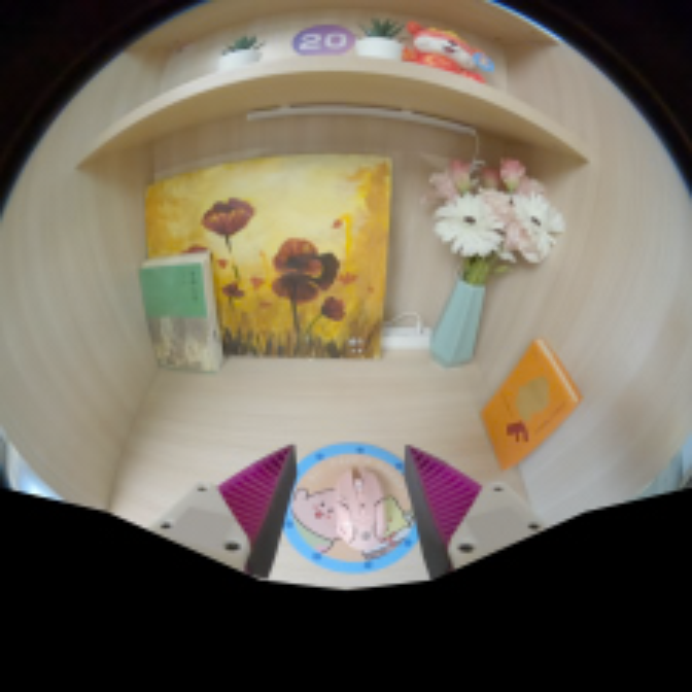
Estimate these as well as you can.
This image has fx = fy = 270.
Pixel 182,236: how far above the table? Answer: It's 10.6 inches up.
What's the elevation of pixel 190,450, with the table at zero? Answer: Its height is 0.0 inches.
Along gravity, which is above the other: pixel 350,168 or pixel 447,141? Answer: It's pixel 447,141.
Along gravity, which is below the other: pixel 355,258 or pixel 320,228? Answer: Pixel 355,258 is lower.
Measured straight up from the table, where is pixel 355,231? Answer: It's 10.3 inches up.
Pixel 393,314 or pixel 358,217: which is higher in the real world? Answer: It's pixel 358,217.
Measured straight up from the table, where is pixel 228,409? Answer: Its height is 0.0 inches.
